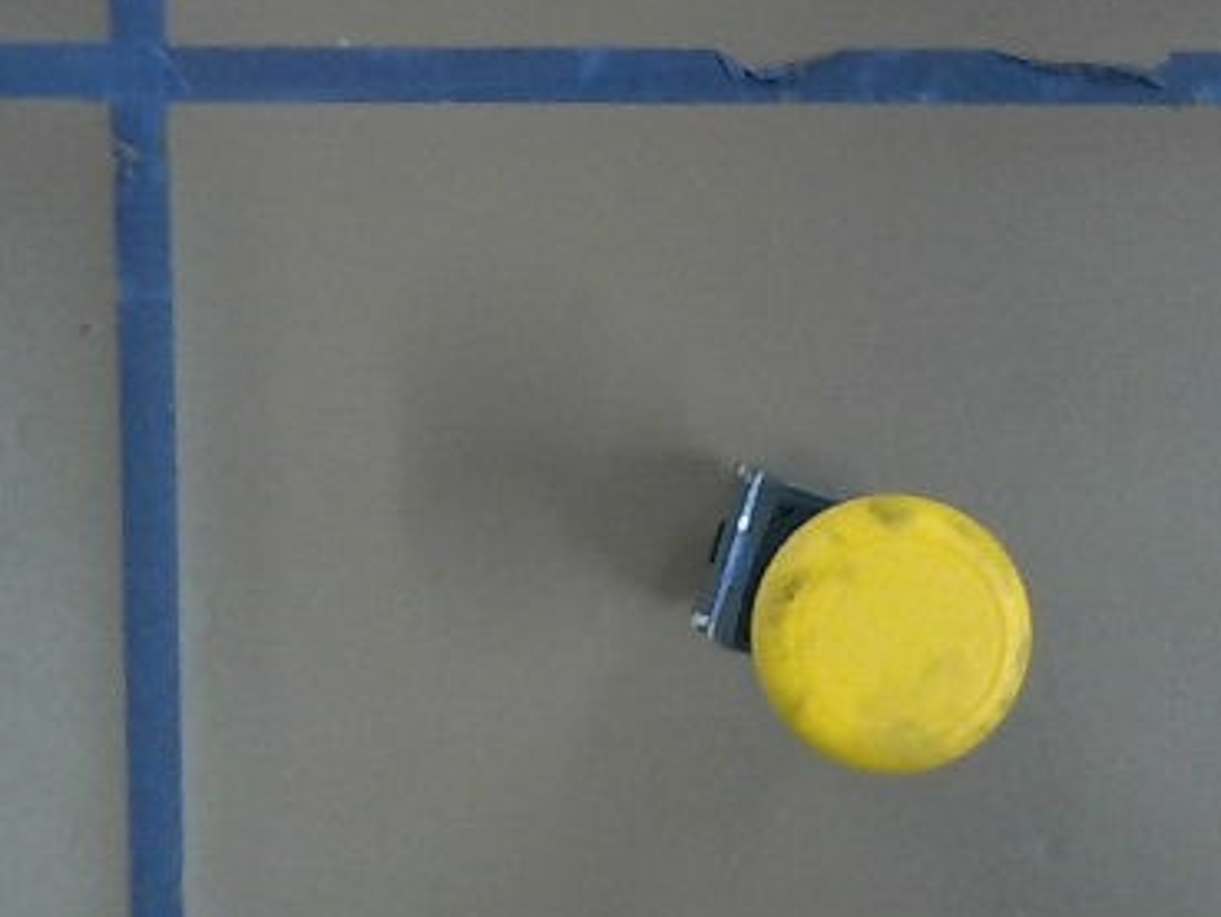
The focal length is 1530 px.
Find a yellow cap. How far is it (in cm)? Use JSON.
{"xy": [891, 630], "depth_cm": 20.9}
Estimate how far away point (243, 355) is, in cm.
28.0
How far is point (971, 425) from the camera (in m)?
0.288
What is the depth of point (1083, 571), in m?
0.290
